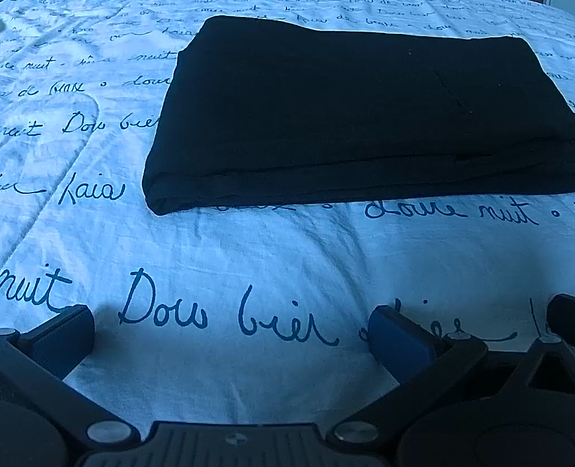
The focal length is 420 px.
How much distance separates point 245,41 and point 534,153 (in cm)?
20.0

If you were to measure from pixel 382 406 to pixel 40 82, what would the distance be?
1.241ft

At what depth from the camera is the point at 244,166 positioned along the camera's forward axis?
0.179 m

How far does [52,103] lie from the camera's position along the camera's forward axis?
279 mm

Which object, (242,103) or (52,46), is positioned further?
(52,46)

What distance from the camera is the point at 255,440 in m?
0.062

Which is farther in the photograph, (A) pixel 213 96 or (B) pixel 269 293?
(A) pixel 213 96

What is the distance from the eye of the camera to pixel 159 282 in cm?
15.7

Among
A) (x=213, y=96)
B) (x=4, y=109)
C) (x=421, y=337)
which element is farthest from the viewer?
(x=4, y=109)

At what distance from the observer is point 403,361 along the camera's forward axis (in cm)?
11.4

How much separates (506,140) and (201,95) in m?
0.162

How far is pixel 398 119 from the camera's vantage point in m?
0.201

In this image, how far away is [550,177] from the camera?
0.666 feet

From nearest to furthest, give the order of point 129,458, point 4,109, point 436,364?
point 129,458, point 436,364, point 4,109

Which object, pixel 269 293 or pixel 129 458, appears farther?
pixel 269 293

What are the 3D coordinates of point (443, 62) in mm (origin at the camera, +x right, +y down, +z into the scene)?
(112, -117, 264)

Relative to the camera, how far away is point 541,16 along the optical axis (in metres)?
0.554

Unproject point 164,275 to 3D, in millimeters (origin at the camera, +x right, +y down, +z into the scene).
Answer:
(-48, 17, 160)

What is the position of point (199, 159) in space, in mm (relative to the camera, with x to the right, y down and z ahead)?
(-38, -32, 179)

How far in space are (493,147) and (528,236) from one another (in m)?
0.047

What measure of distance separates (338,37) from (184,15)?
27.2 cm

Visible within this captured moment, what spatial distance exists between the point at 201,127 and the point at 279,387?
0.125m

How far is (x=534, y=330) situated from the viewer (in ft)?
0.467
